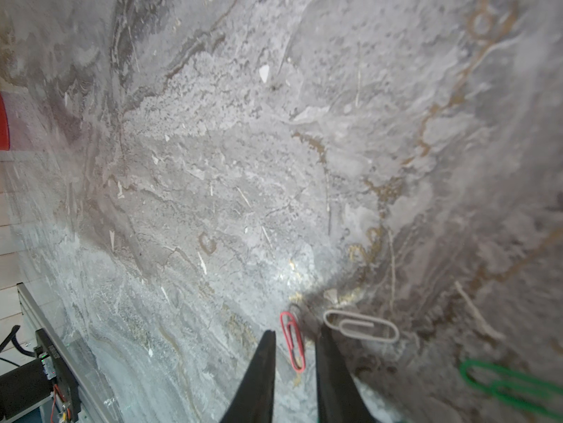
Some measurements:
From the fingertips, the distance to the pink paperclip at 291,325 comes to 1.2 cm.
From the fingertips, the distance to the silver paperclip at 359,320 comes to 2.6 cm.
